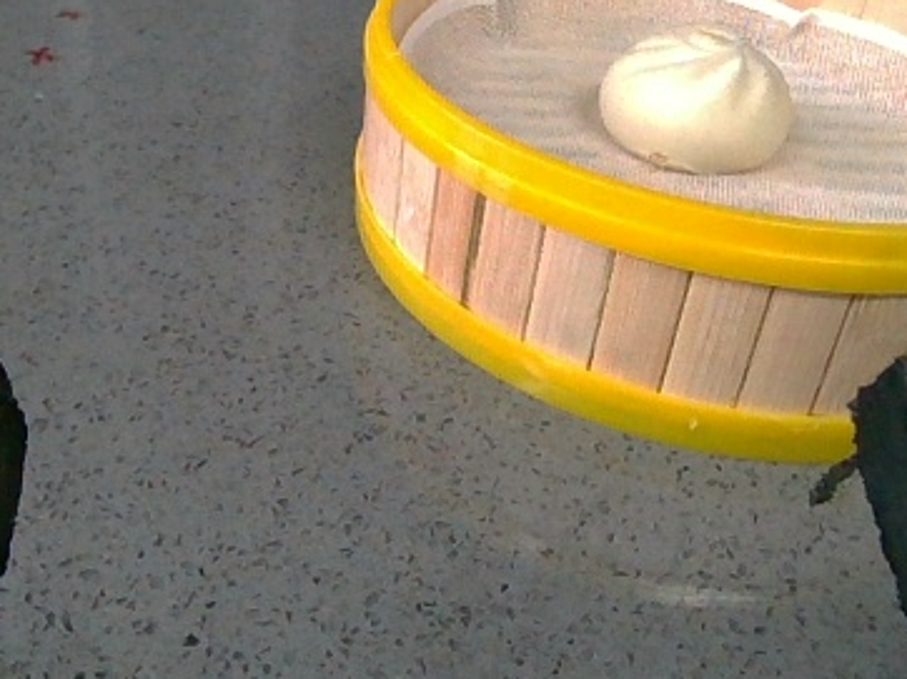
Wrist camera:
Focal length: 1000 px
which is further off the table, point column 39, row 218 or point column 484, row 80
point column 484, row 80
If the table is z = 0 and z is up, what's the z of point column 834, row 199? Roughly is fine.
1 inch
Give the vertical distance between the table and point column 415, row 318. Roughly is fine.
0 inches
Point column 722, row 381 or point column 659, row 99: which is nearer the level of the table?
point column 722, row 381
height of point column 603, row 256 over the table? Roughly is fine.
2 inches
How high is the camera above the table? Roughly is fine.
7 inches
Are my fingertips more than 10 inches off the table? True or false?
false
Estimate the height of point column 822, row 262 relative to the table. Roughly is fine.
2 inches
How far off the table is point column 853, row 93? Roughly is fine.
1 inch
